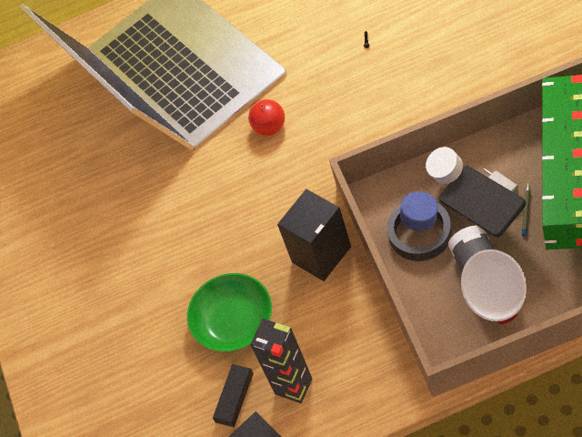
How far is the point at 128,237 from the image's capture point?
211.0 centimetres

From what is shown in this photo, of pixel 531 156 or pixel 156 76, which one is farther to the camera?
pixel 156 76

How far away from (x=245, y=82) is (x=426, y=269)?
1.577 feet

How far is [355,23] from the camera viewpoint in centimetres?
224.8

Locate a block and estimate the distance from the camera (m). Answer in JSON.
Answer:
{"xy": [233, 395], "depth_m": 1.909}

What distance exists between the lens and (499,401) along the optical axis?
2.536 meters

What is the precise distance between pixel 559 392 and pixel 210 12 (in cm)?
99.0

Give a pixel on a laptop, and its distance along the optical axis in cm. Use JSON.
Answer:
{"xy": [175, 66], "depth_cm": 225.5}

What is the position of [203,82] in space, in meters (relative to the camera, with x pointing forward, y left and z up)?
(2.227, 0.150, 0.233)

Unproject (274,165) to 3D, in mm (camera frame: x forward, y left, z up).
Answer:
(2128, 28, 87)

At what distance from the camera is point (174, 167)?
216.4cm

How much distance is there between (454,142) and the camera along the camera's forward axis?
6.833ft

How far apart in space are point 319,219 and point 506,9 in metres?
0.559

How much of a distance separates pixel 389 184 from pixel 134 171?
43.3 cm

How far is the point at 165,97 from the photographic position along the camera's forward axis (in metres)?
2.226

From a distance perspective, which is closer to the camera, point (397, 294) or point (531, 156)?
point (397, 294)

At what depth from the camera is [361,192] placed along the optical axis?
6.782ft

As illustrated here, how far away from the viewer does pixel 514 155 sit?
205.0cm

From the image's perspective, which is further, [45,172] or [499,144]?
[45,172]
